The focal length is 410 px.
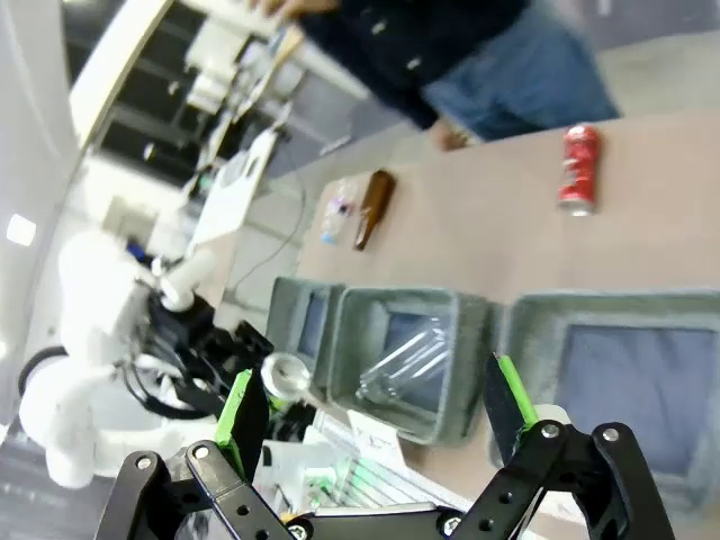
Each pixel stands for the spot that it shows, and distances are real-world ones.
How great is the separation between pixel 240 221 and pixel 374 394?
4.590ft

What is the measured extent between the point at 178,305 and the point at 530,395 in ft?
1.438

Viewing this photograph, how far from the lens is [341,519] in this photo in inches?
3.22

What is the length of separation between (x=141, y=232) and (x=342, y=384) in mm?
5427

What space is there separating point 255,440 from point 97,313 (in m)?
0.392

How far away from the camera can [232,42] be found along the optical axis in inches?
199.06

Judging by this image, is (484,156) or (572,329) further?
(484,156)

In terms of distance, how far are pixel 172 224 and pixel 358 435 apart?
18.249ft

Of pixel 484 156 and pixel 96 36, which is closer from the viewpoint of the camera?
pixel 484 156

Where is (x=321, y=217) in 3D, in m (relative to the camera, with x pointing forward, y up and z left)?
(1.209, 0.179, 0.115)

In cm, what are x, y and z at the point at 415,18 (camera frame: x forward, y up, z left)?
(58.4, 43.2, -9.3)

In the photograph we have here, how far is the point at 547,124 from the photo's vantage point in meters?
0.769

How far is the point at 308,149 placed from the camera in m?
3.960

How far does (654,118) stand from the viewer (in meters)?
0.446

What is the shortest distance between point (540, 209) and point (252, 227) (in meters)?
2.290

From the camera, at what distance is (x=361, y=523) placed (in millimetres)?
81

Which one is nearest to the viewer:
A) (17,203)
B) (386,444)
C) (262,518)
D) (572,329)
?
(262,518)

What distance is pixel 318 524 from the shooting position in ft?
0.263

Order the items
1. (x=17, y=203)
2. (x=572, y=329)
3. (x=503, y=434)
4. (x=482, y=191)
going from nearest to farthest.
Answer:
(x=503, y=434), (x=572, y=329), (x=482, y=191), (x=17, y=203)

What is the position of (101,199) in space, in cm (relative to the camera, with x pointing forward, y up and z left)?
(488.0, 109.3, 361.3)

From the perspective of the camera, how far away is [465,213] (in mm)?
724

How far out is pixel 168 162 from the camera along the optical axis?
5.465 meters

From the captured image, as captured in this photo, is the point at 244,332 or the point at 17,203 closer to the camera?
the point at 244,332
